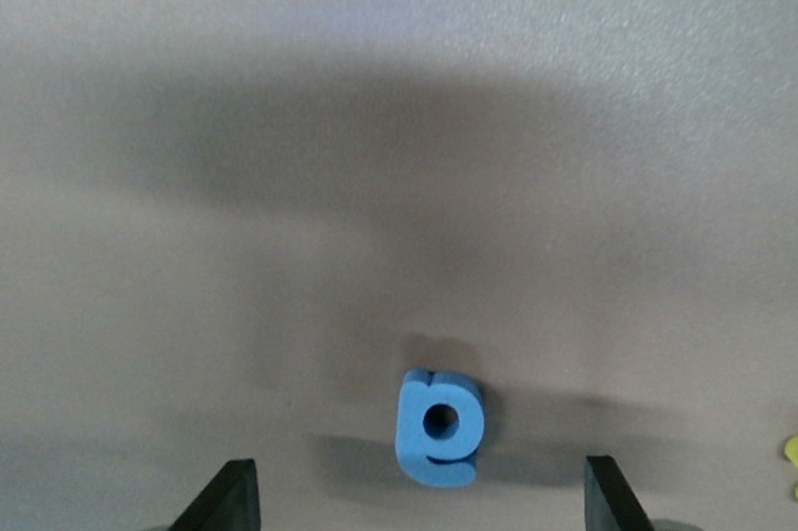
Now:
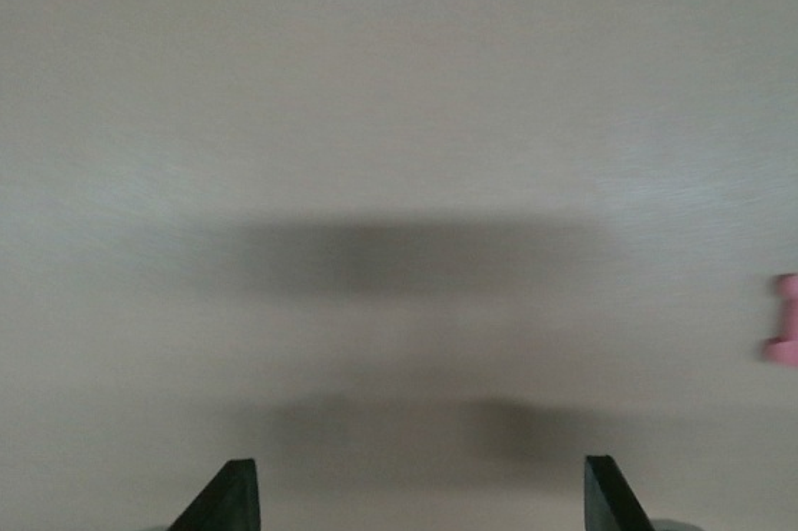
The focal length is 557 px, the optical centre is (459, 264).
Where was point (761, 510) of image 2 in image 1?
out of view
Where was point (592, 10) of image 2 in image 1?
out of view
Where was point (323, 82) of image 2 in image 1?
out of view
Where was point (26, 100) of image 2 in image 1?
out of view
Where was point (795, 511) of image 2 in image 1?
out of view
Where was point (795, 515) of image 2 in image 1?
out of view
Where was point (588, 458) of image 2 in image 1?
on the gripper
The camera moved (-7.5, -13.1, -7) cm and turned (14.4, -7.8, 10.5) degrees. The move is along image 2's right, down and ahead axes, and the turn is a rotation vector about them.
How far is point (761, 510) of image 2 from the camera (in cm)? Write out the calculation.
In image 1: out of view, so can't triangulate
Estimated depth ≈ 19.7 cm
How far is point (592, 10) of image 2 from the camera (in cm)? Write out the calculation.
In image 1: out of view, so can't triangulate
Estimated depth ≈ 19.3 cm
